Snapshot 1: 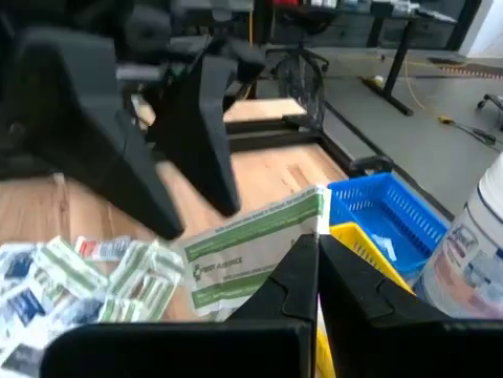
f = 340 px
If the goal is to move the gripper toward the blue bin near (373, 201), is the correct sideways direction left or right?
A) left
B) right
B
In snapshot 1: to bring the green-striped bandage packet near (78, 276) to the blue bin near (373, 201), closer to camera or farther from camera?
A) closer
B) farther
B
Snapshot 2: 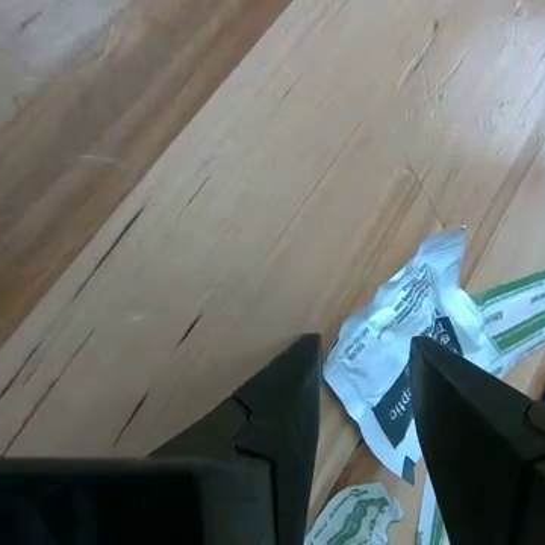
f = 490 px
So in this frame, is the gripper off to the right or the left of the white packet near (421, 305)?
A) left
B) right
A
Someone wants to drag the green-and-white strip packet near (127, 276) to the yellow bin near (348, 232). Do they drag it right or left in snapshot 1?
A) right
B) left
A
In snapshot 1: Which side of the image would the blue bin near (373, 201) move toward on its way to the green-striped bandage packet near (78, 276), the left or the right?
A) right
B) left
B
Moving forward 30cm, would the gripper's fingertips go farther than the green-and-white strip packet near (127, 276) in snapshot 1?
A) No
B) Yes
B
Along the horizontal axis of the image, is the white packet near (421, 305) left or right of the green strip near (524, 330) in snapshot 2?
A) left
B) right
A
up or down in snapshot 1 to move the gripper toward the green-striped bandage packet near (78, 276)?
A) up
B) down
B
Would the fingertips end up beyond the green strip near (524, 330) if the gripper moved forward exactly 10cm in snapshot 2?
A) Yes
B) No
A
